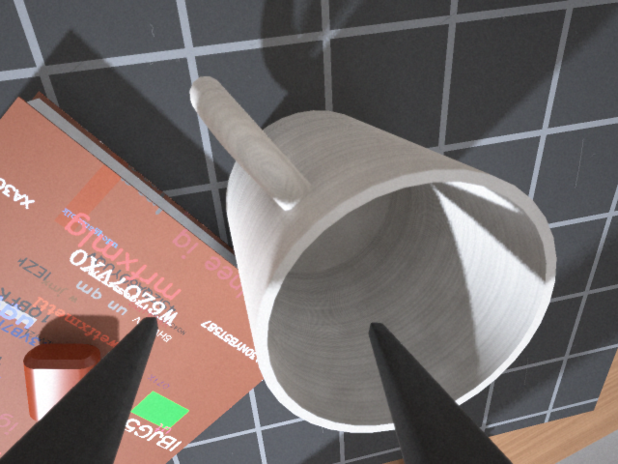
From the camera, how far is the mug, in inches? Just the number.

7.5

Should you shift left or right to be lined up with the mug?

right

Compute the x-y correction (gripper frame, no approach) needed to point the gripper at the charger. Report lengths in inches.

left 3.5 and down 1.8

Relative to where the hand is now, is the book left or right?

left

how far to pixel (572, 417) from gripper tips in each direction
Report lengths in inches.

right 9.9, down 7.9 and forward 4.3

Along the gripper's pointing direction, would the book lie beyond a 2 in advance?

no

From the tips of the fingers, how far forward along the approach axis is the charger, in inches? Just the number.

0.7

